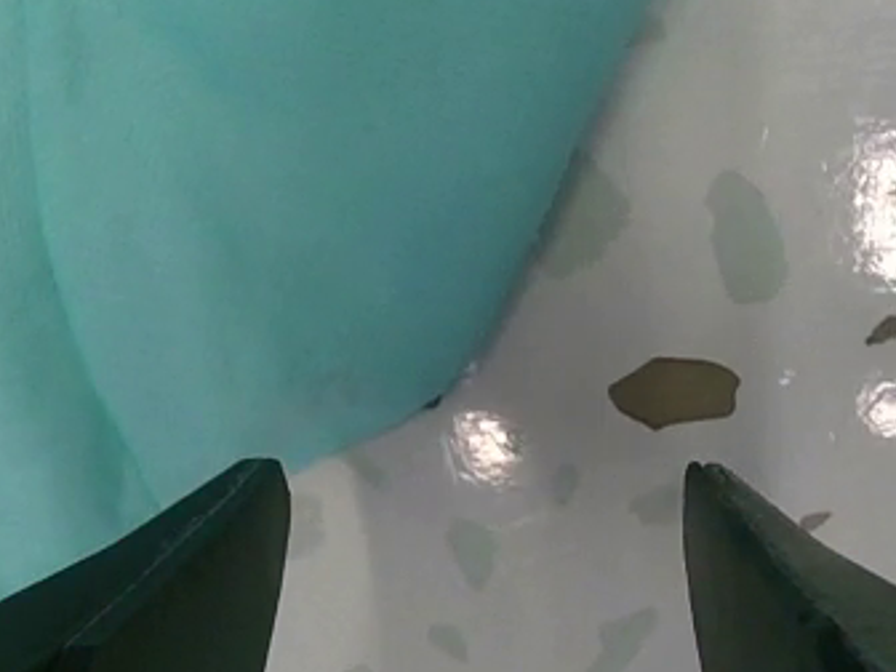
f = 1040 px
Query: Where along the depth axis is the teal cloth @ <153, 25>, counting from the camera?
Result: Approx. 6.3 inches.
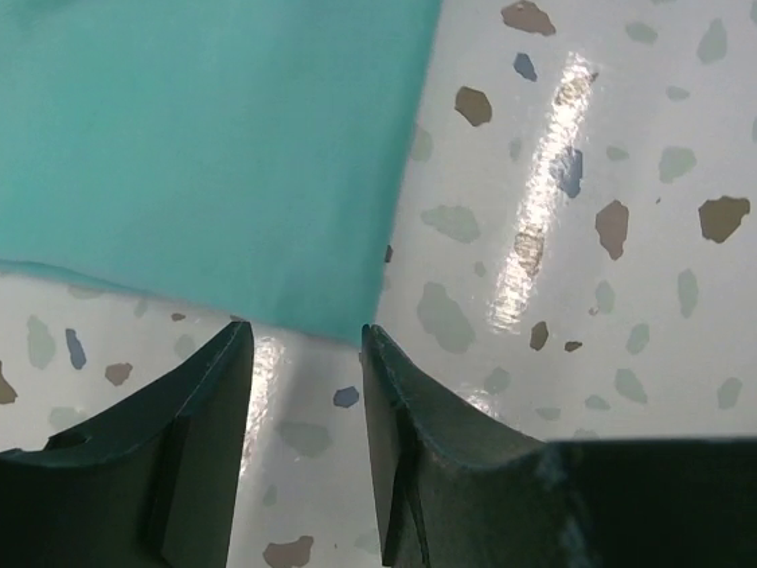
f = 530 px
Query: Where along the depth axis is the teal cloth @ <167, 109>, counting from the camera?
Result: Approx. 7.5 inches.
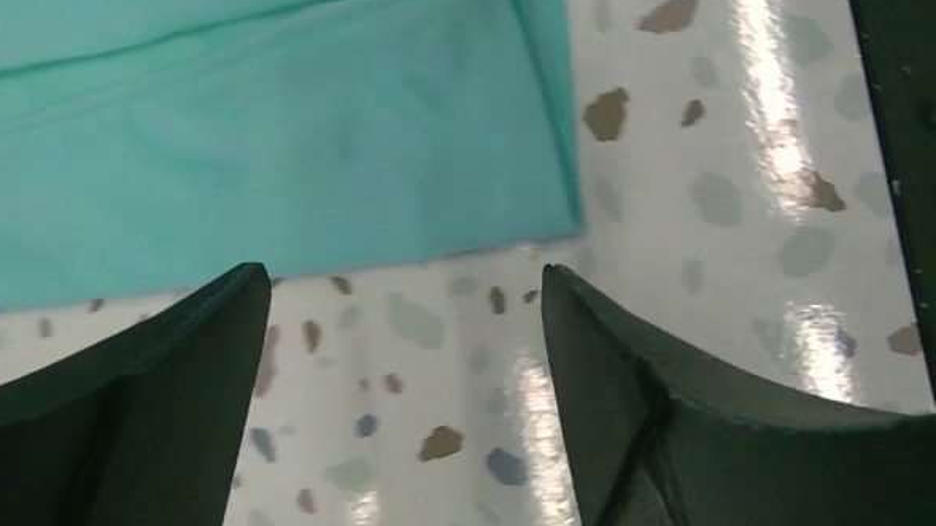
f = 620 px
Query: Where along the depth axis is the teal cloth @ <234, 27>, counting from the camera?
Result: Approx. 10.7 inches.
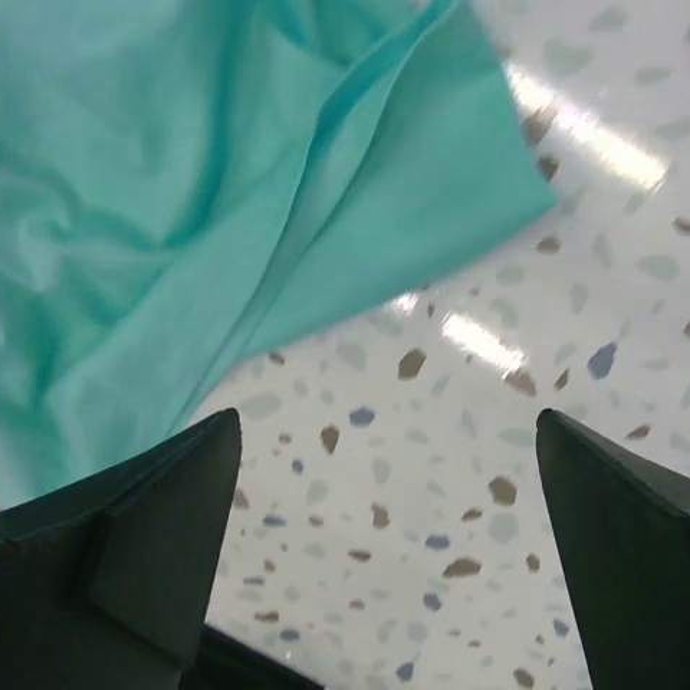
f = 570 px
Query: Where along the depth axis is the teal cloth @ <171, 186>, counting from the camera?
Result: Approx. 11.6 inches.
